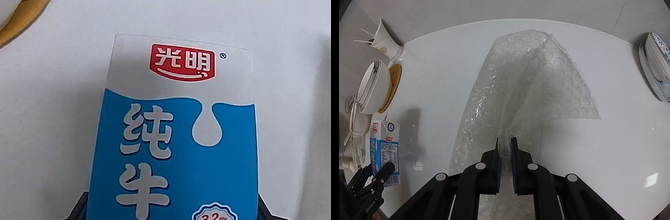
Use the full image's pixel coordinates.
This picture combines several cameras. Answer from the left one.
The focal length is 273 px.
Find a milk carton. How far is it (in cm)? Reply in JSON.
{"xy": [170, 167], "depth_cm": 9.7}
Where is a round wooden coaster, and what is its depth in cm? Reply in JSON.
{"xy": [37, 8], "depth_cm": 23.9}
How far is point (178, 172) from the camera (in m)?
0.10
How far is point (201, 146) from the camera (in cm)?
10.1
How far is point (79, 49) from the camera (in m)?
0.23
